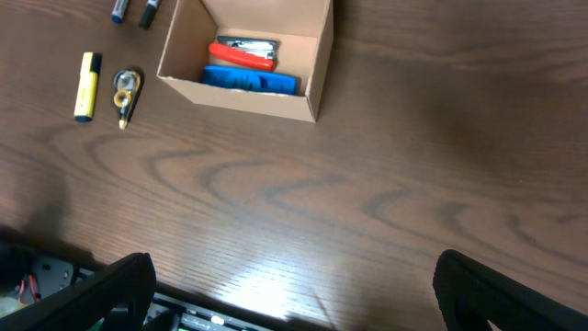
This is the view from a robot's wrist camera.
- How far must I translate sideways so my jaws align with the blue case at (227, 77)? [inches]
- 3.7 in to the left
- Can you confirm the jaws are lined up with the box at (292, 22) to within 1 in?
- no
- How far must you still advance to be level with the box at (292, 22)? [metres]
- approx. 0.393 m
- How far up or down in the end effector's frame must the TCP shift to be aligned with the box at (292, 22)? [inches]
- 3.1 in up
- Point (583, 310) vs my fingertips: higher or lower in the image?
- lower
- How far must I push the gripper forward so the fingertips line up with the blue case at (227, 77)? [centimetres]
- approx. 36.4 cm
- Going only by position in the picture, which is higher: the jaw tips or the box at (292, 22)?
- the box at (292, 22)
